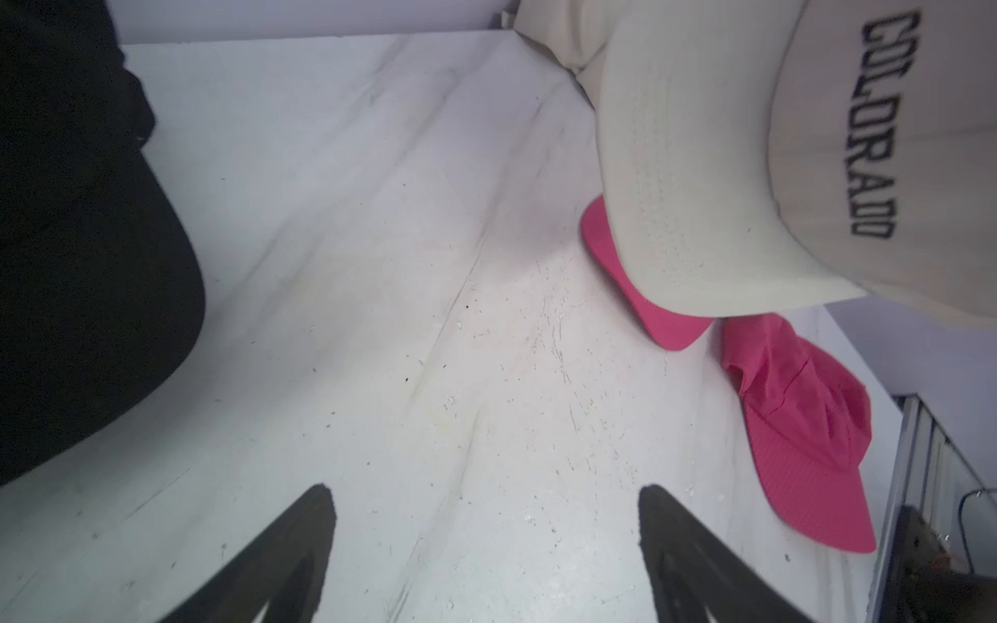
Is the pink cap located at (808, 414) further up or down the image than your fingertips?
Up.
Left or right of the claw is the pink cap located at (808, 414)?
Right.
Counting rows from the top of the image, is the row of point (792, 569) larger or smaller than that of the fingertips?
Larger.
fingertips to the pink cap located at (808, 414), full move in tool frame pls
Right 12.8 inches, then down 6.5 inches, then forward 8.2 inches.
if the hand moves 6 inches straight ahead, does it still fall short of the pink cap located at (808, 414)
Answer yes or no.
Yes.
